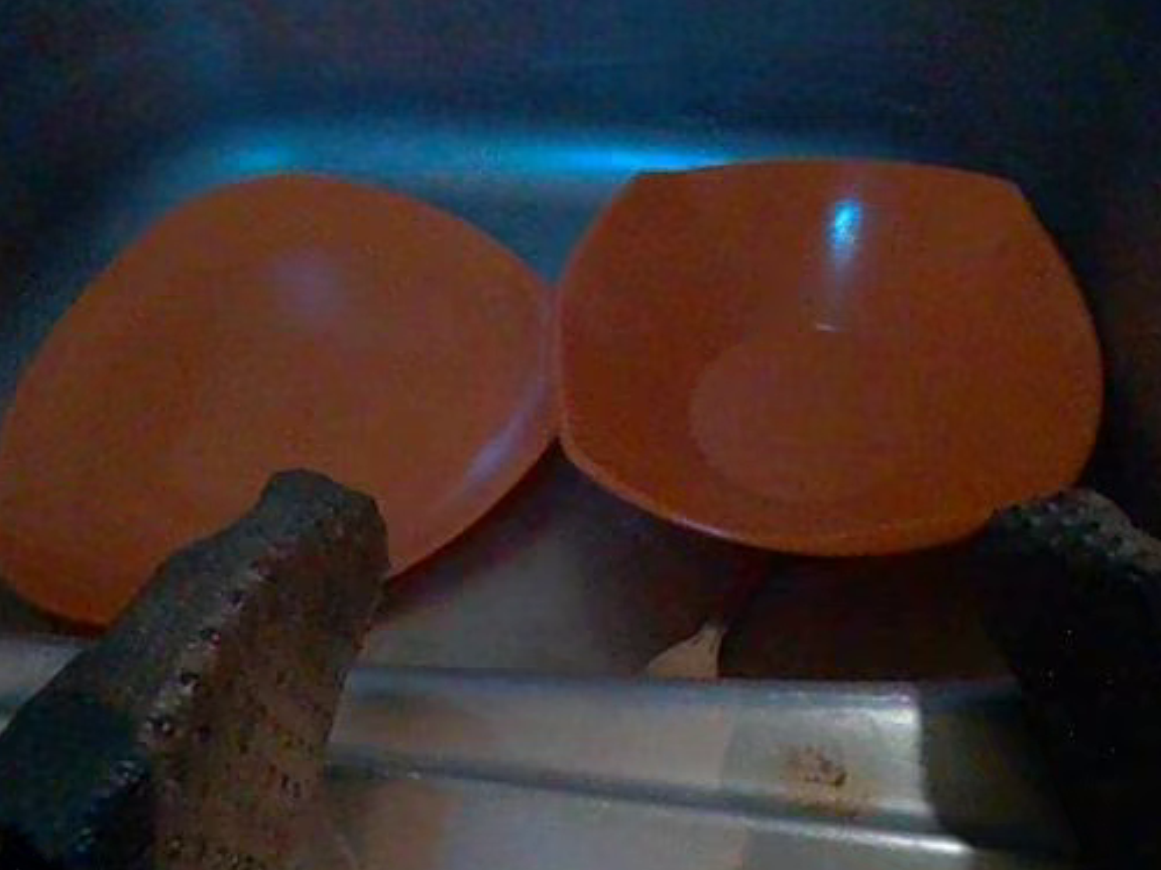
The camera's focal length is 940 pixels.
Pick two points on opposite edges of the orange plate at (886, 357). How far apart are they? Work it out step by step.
Physical size: about 17.7 cm
Endpoints: (559, 357), (1099, 357)
Size in pixels = 1099 - 559 = 540 px
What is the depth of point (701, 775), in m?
0.094
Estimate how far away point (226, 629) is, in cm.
7.0
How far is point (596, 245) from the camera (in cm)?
35.9
